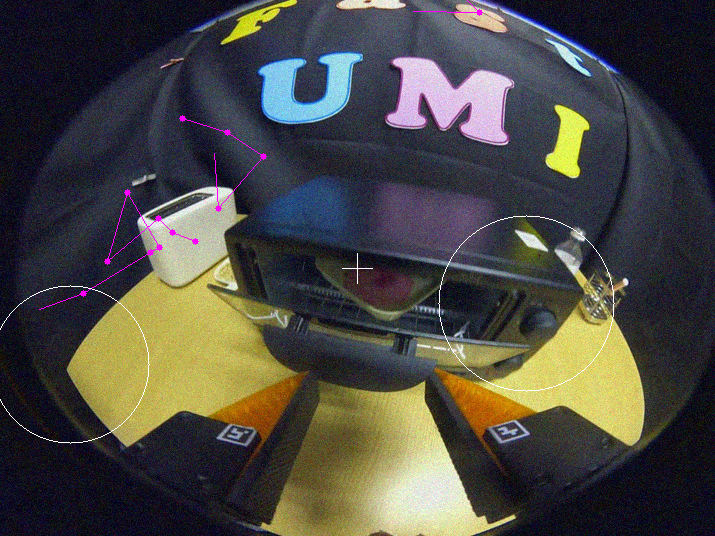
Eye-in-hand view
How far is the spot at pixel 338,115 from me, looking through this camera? That's 23.2 inches.
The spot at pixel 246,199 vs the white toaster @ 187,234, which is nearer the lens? It's the white toaster @ 187,234.
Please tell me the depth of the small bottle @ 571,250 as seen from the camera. It's roughly 13.1 inches from the lens.
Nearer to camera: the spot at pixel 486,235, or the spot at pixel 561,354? The spot at pixel 486,235 is closest.
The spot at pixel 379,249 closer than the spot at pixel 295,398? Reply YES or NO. NO
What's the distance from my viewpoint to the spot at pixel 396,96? I'd say 21.1 inches.
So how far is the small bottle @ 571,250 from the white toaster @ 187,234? Around 28.2 inches, point to point.
